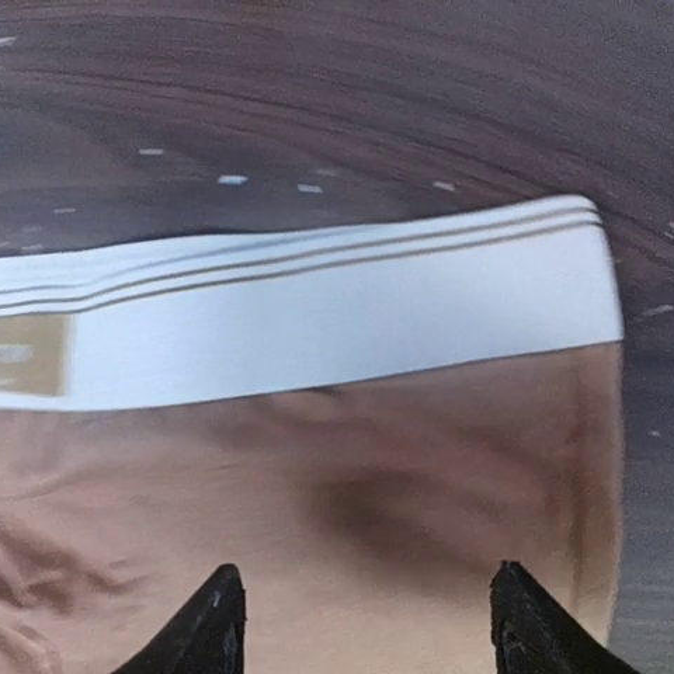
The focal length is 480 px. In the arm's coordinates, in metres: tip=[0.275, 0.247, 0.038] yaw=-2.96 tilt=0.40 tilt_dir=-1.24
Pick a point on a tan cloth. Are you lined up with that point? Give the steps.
Tan cloth: pixel (368, 504)
Going straight down, the gripper lands at: (373, 536)
Gap right in the image ≈ -0.001 m
Gap up in the image ≈ 0.009 m
Image right, in the arm's axes = (cos(yaw), sin(yaw)) = (cos(-2.96), sin(-2.96)) = (-0.984, -0.181)
Image up, in the arm's axes = (-sin(yaw), cos(yaw)) = (0.181, -0.984)
Move = gap right × image right + gap up × image up = -0.001 × (-0.984, -0.181) + 0.009 × (0.181, -0.984) = (0.003, -0.009) m
New position = tip + move = (0.275, 0.247) + (0.003, -0.009) = (0.278, 0.238) m
Length of the move = √(0.003² + (-0.009)²) = 0.009 m
Lined up (within 0.02 m)? 0.009 < 0.02, so yes
